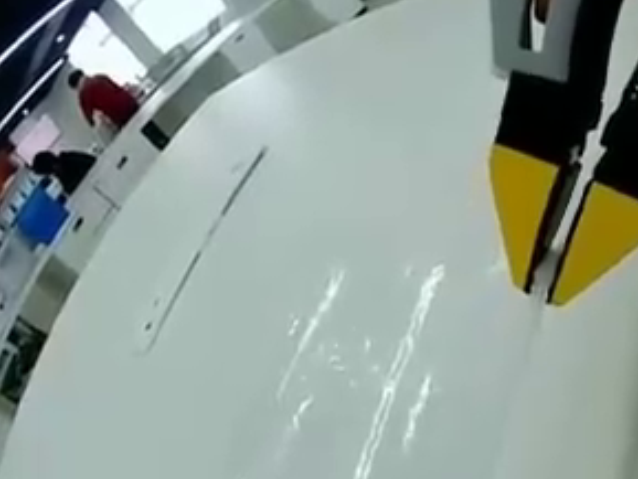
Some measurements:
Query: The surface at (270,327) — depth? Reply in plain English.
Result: The camera sees the surface at (270,327) at a depth of 34.2 centimetres.
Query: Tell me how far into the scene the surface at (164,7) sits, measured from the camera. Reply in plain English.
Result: The surface at (164,7) sits 508.8 centimetres from the camera.
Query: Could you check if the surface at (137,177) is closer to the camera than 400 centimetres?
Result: Yes.
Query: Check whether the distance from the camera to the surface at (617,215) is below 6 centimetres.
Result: No.
